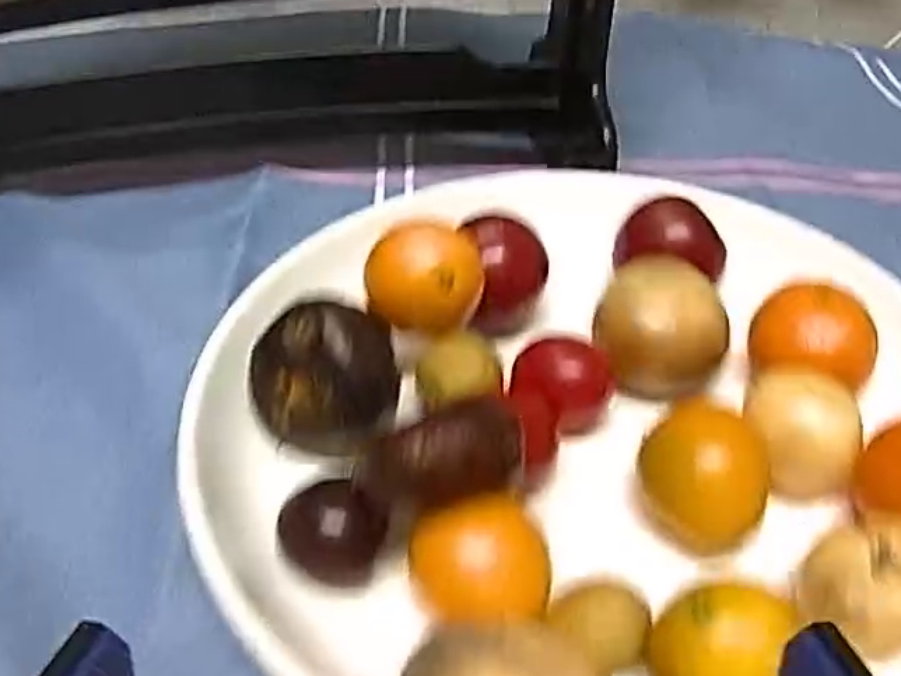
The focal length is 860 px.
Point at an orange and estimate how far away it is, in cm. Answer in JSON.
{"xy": [479, 560], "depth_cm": 19.5}
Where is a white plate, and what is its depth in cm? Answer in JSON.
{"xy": [339, 648], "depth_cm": 20.3}
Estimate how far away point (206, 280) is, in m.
0.320
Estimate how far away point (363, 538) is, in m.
0.209
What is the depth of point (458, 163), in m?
0.399
